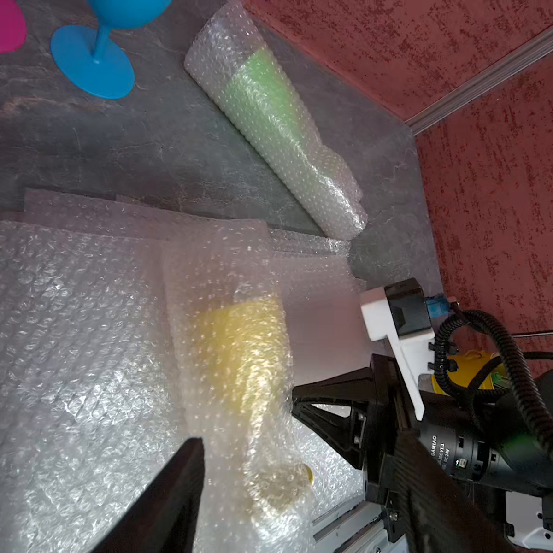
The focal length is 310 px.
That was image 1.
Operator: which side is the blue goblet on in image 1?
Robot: left
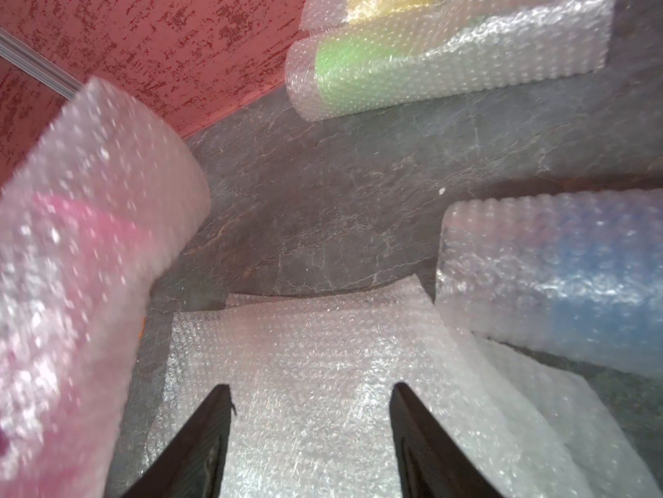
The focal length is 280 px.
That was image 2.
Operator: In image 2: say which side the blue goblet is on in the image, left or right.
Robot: right
